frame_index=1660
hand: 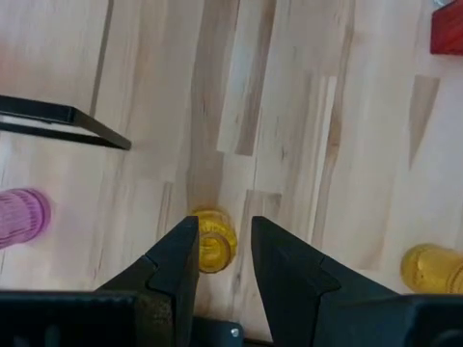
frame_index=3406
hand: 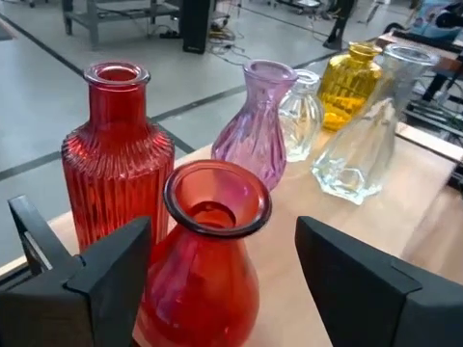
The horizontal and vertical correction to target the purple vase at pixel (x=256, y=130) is 29 mm right and 10 mm up.
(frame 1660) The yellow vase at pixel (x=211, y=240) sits 173 mm from the gripper's fingertips.
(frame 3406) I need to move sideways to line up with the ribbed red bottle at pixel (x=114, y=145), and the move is 51 mm left.
